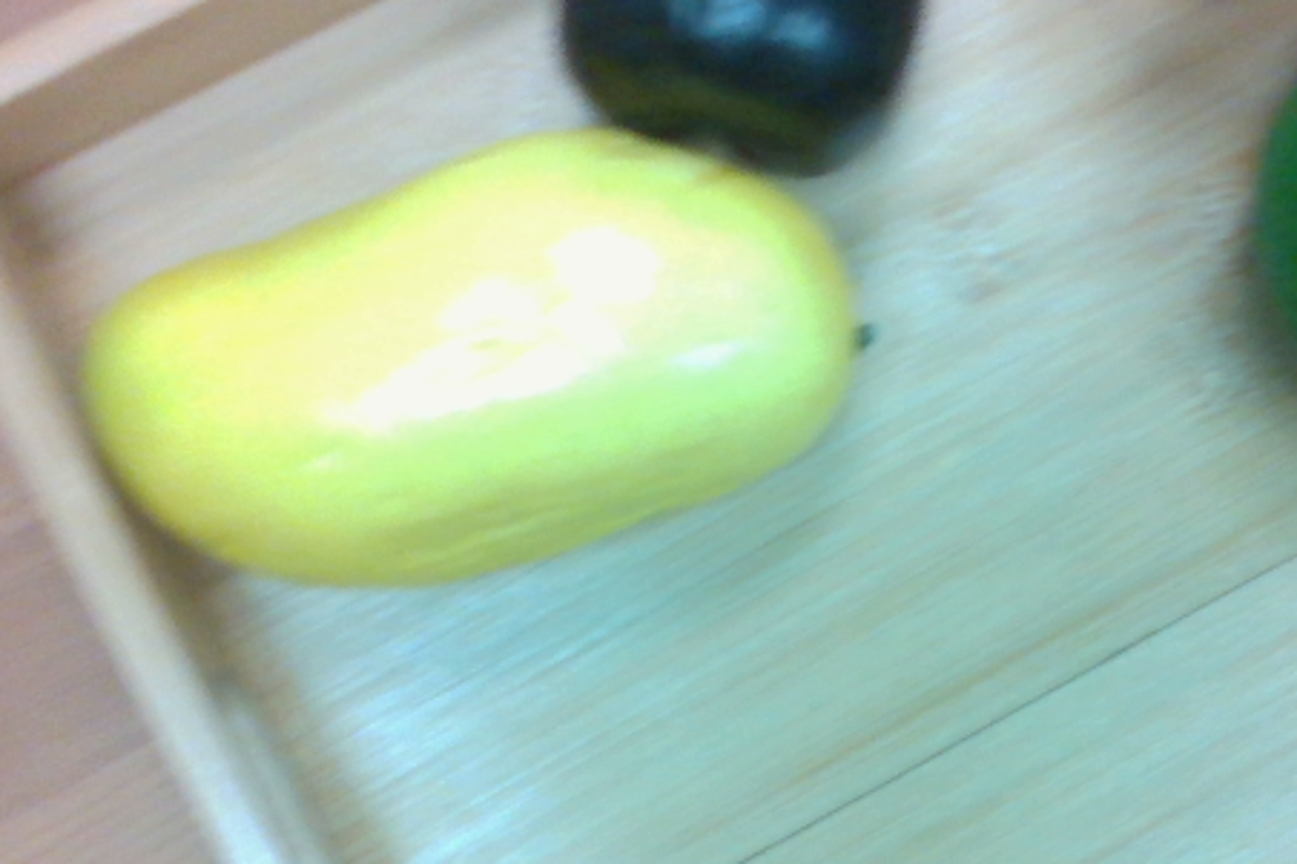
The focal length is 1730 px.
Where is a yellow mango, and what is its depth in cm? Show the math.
Position in the image: (469, 354)
Edge pixels: (129, 494), (831, 240)
Apparent size = sqrt((831 - 129)^2 + (494 - 240)^2) = 747 px
Real size: about 11.3 cm
Depth = focal length * real size / apparent size = 1730 * 11.3 / 747 = 26.2 cm
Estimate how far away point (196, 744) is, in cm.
27.6
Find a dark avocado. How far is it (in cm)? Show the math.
Position in the image: (744, 35)
Edge pixels: (566, 60), (908, 60)
Apparent size = 908 - 566 = 342 px
Real size: about 5.1 cm
Depth = focal length * real size / apparent size = 1730 * 5.1 / 342 = 25.8 cm
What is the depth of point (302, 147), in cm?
29.4
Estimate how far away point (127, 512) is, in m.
0.28
